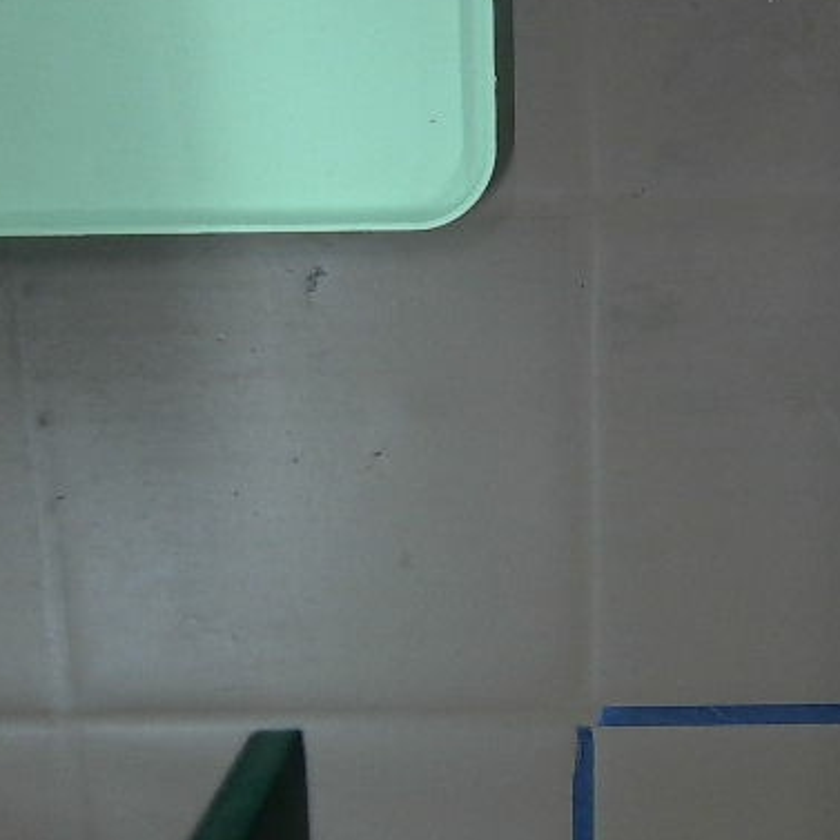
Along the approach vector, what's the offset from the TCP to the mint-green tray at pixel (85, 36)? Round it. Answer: roughly 0.28 meters
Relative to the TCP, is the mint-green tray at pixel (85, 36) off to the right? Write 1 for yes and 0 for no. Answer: 0
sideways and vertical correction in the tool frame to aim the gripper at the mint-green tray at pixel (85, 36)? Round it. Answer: 0.20 meters left, then 0.17 meters up
